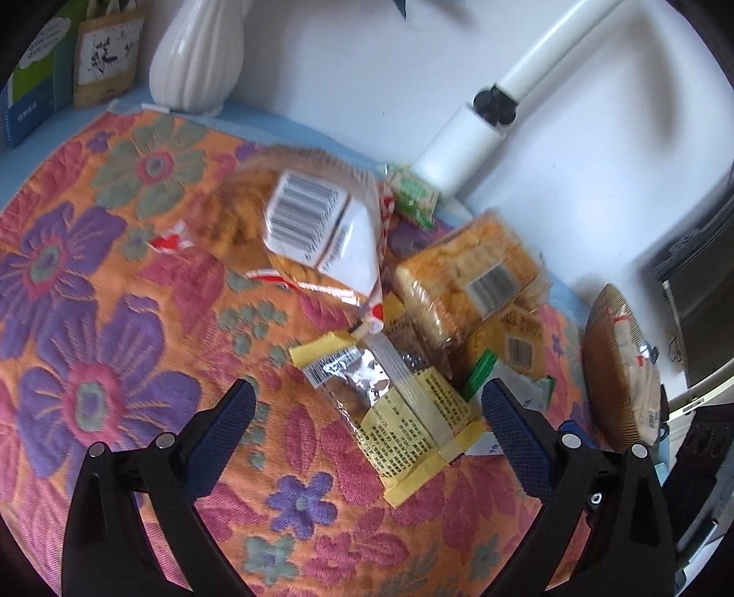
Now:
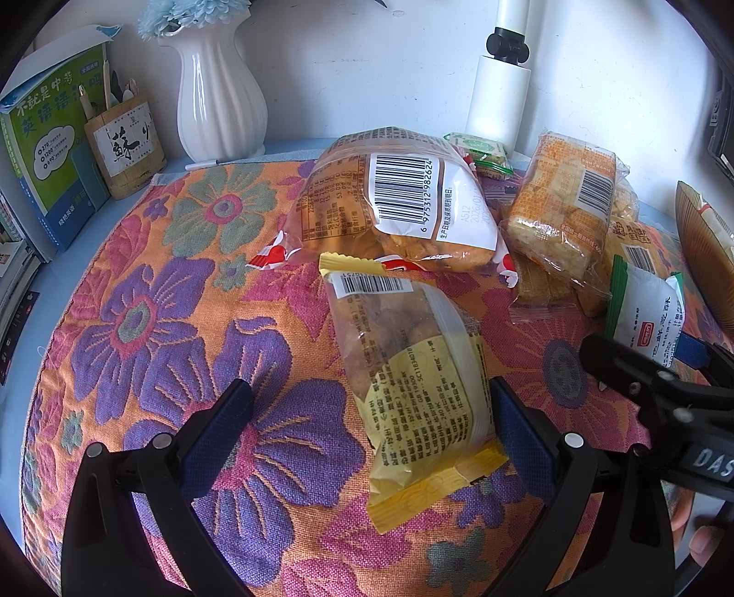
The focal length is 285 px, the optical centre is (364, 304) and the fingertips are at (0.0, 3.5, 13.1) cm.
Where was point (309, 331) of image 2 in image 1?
[183, 326]
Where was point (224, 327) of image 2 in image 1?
[117, 296]
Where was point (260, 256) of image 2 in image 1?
[160, 238]
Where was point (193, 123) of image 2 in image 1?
[167, 61]
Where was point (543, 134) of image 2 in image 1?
[486, 211]
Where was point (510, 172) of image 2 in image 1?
[428, 226]
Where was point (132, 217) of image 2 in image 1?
[76, 143]
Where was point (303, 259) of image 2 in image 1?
[197, 252]
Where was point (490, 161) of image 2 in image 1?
[415, 208]
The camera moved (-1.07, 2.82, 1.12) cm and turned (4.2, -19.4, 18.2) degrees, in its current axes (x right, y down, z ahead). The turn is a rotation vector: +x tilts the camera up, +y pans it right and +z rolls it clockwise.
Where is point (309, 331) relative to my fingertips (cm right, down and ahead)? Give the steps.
Match in image 1: (183, 326)
Lens distortion: too large to triangulate
Depth by eye ≈ 12.8 cm
Right of the camera = (x - centre x) × depth / focal length = (309 - 364) × 12.8 / 285 = -2.5 cm
Down from the camera = (y - centre y) × depth / focal length = (331 - 304) × 12.8 / 285 = 1.2 cm
From the fingertips = (right, down, depth) - fingertips = (-2.5, 1.2, 12.8) - (0.0, 3.5, 13.1) = (-2.5, -2.3, -0.3) cm
Between the fingers? no
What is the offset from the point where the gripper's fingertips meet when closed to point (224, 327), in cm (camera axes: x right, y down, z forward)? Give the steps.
Match in image 1: (117, 296)
Lens distortion: too large to triangulate
Depth by eye ≈ 13.0 cm
Right of the camera ≈ -7.0 cm
Down from the camera ≈ 1.2 cm
From the fingertips = (right, down, depth) - fingertips = (-7.0, 1.2, 13.0) - (0.0, 3.5, 13.1) = (-7.0, -2.3, -0.1) cm
Between the fingers? no
